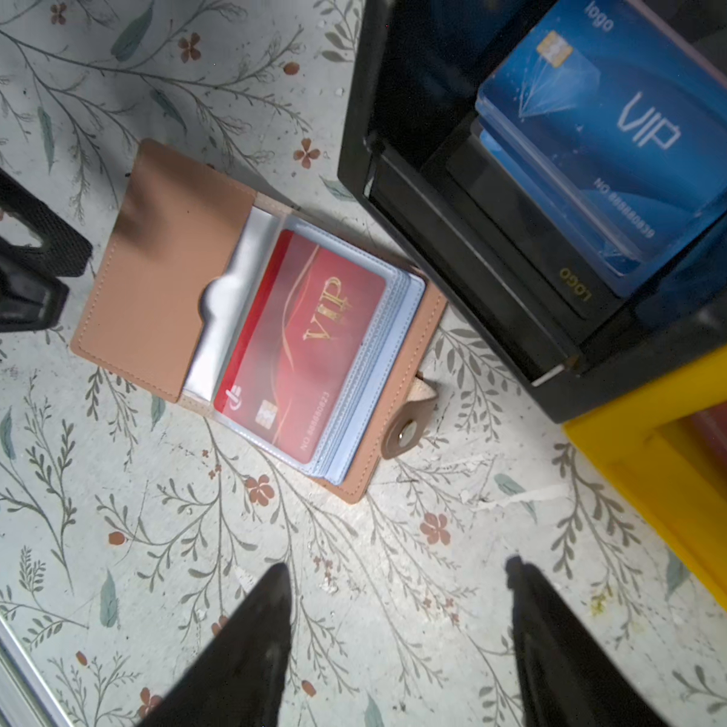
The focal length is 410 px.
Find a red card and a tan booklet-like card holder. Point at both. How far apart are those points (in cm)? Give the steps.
Red card: at (310, 316), depth ~ 18.5 cm
Tan booklet-like card holder: at (185, 210), depth ~ 19.3 cm
Difference across the image ~ 7.7 cm
Depth difference = 19.3 - 18.5 = 0.8 cm
Straight-line distance = sqrt(difference across the image**2 + depth difference**2) = sqrt(7.7**2 + 0.8**2) = 7.7 cm
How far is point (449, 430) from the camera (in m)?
0.183
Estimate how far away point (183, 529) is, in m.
0.213
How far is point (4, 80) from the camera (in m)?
0.231
